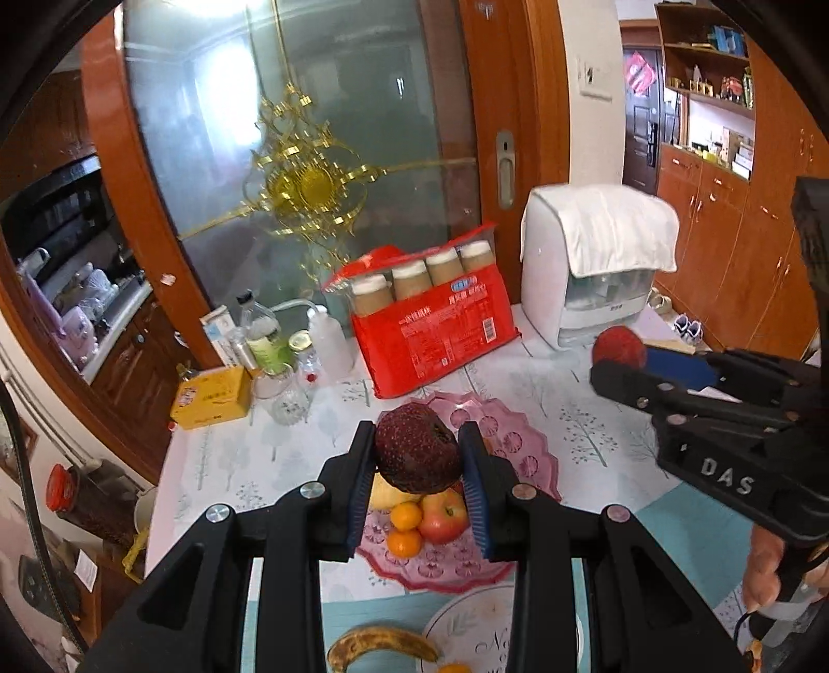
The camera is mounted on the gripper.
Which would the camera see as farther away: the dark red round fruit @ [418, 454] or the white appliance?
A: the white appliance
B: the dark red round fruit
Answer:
A
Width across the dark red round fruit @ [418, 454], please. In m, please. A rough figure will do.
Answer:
0.03m
